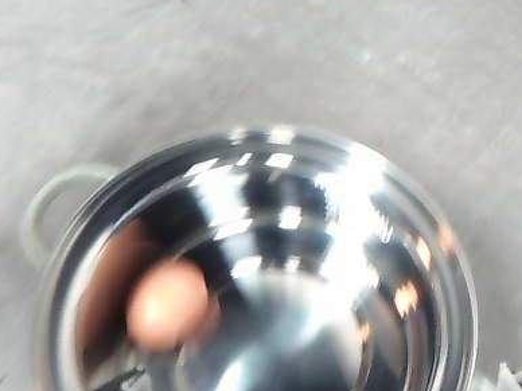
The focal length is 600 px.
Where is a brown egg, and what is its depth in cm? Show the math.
Pixel: (167, 308)
Opposite edges: (167, 259), (167, 350)
Size in the image = 350 - 259 = 91 px
Real size ~ 5.6 cm
Depth = focal length * real size / size in the image = 600 * 5.6 / 91 = 36.9 cm
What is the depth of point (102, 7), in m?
0.547
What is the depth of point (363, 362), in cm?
41.3
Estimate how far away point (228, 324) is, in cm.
42.0
